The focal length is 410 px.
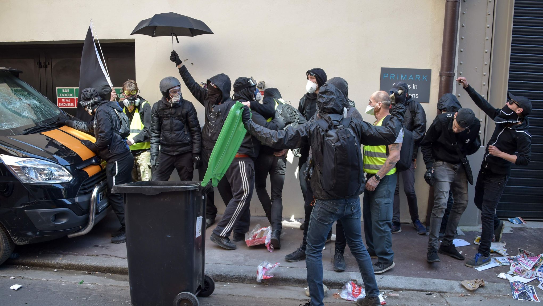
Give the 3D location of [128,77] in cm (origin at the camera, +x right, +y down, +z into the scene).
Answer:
(-244, -129, 709)

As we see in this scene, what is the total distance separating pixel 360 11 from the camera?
19.5 feet

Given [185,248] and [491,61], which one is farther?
[491,61]

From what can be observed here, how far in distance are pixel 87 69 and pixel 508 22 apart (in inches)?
241

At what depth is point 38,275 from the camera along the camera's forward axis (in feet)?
14.8

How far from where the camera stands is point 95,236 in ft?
17.9

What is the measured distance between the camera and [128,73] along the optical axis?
23.2 ft

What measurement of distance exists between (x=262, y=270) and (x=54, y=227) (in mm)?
2292

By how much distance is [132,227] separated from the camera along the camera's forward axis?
3492mm

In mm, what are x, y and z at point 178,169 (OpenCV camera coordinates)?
(-1301, 228, 5762)

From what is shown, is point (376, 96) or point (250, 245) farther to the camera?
point (250, 245)

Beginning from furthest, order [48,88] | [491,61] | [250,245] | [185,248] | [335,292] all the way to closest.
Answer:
[48,88], [491,61], [250,245], [335,292], [185,248]

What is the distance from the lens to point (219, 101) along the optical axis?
506cm

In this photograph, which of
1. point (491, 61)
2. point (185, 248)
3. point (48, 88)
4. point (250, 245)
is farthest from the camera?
point (48, 88)

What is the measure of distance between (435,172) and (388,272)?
51.1 inches

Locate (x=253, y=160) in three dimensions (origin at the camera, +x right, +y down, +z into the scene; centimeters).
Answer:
(-23, 9, 507)

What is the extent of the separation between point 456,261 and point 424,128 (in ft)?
5.78

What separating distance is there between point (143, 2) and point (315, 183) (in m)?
4.41

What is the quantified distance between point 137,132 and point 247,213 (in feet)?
6.93

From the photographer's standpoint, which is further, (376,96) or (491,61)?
(491,61)

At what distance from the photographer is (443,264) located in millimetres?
4793

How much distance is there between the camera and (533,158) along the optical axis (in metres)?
6.27

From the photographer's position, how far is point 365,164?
14.8 ft
